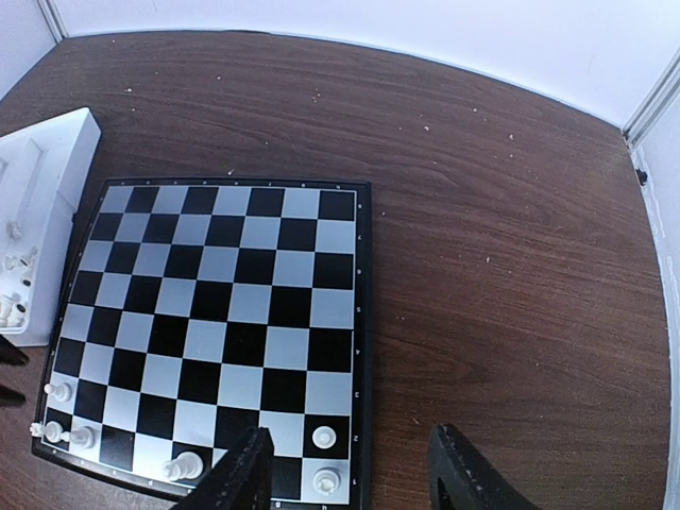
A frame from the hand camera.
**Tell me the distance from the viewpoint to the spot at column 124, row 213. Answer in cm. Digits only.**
30.1

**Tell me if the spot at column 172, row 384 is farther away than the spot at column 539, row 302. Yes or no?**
no

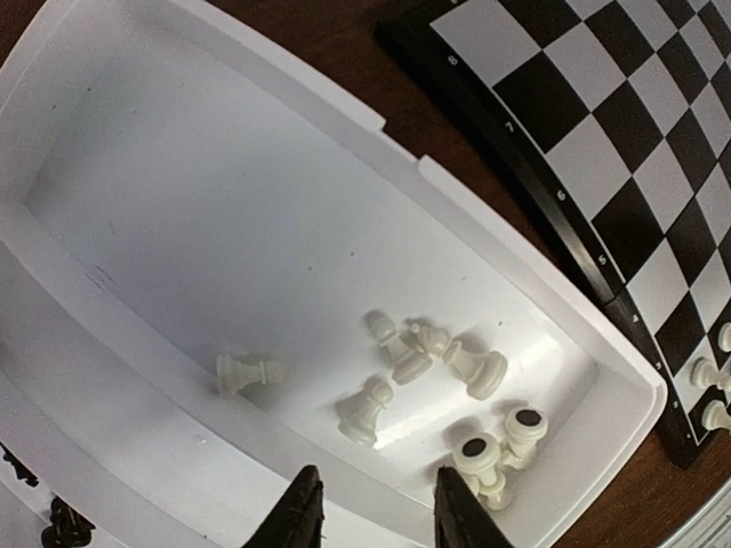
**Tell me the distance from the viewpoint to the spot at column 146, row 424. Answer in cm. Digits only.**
13.6

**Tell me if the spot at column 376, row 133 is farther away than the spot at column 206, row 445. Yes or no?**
no

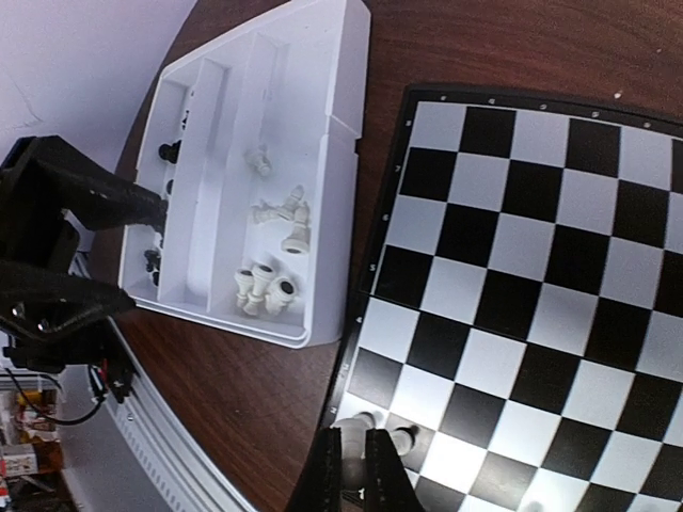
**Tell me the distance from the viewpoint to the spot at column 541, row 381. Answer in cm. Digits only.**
16.1

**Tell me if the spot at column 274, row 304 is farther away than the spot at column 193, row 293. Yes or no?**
no

